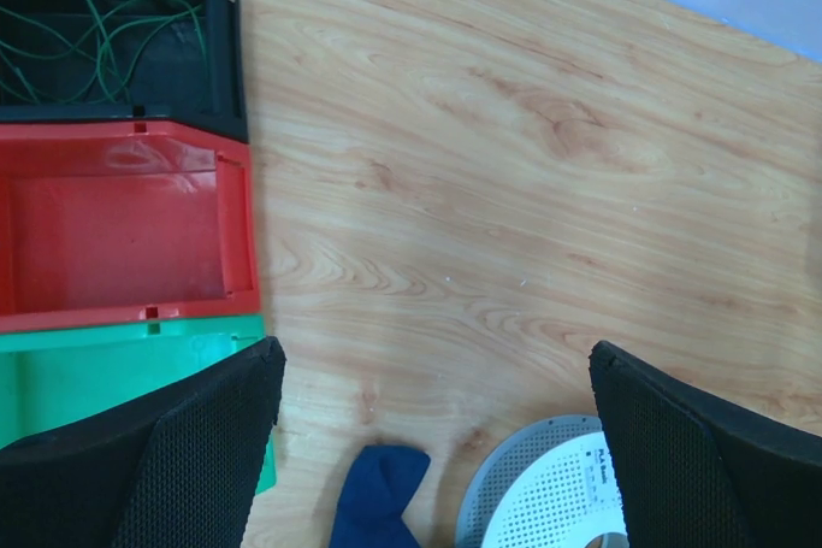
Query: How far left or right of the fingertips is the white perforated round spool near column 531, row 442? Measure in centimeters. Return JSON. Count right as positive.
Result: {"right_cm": 7.5}
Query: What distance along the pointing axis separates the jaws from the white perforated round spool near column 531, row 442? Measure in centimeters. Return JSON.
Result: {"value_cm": 8.8}
